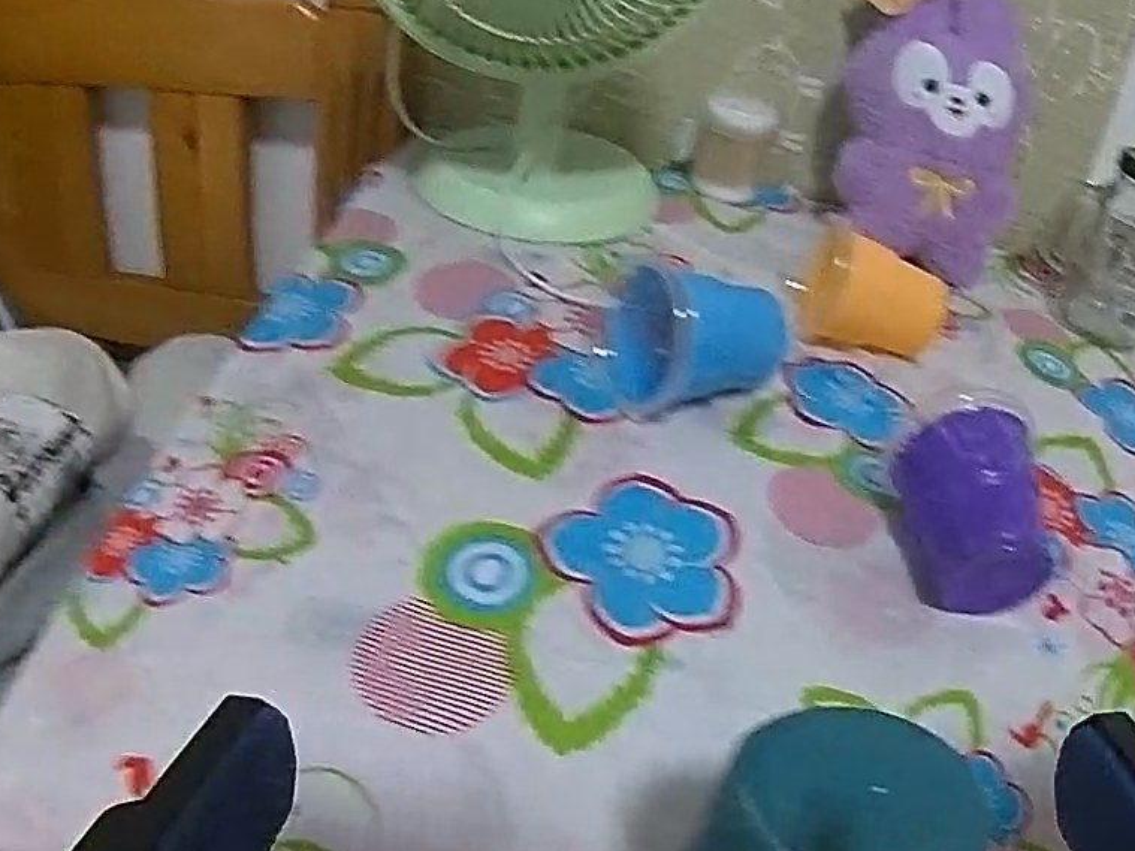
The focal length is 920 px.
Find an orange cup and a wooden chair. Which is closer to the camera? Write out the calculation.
Orange cup: pixel (871, 292), depth ~ 51.3 cm
Wooden chair: pixel (24, 168), depth ~ 68.3 cm
Depths: 51.3 < 68.3
Answer: orange cup
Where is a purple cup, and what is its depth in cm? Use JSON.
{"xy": [963, 509], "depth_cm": 37.5}
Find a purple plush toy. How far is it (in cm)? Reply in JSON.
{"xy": [938, 139], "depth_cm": 60.5}
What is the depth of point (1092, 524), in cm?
46.1
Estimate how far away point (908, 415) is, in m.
0.507
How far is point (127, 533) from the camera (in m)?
0.328
